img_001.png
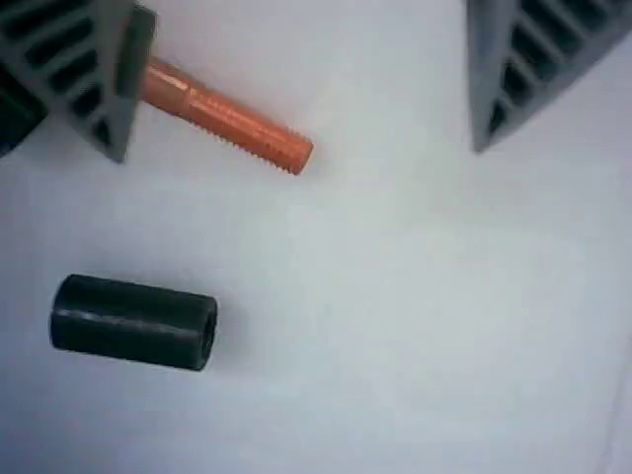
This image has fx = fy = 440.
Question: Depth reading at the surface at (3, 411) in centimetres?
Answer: About 19.1cm

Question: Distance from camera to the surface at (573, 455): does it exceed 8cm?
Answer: Yep

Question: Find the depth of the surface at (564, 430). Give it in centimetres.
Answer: About 19.4cm

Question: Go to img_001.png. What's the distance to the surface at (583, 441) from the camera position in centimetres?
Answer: About 19.3cm

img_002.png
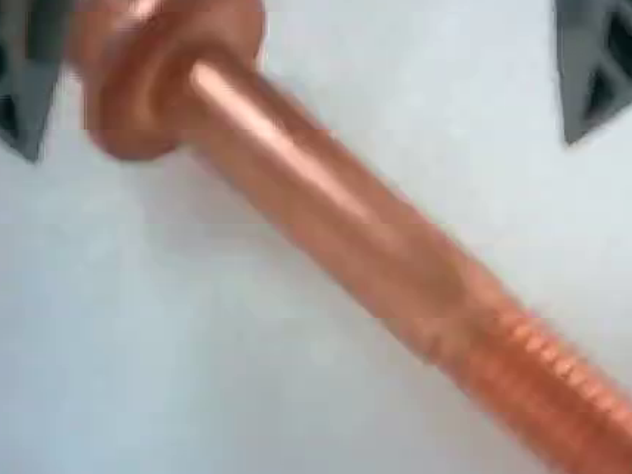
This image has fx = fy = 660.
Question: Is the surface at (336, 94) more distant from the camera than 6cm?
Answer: Yep

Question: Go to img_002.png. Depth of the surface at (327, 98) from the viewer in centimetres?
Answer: About 14.9cm

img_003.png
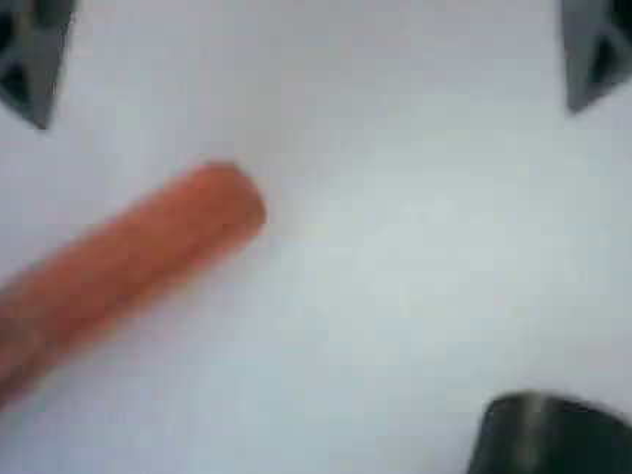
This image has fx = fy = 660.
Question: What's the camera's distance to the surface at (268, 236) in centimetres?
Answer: About 18.6cm

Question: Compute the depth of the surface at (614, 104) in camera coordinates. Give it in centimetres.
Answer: About 15.2cm

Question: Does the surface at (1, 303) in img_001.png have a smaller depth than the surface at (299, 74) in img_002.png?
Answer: Nope

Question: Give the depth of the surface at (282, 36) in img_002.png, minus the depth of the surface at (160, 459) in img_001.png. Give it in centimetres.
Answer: -4.3cm

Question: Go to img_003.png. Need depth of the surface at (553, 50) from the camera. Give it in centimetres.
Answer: About 15.3cm

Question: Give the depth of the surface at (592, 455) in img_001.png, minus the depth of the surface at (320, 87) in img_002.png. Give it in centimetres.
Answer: 4.3cm

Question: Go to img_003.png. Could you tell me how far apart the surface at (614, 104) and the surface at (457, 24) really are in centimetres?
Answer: About 4.0cm

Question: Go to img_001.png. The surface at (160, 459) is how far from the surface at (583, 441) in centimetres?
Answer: About 18.1cm

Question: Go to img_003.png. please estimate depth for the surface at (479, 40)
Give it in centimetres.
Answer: About 15.7cm

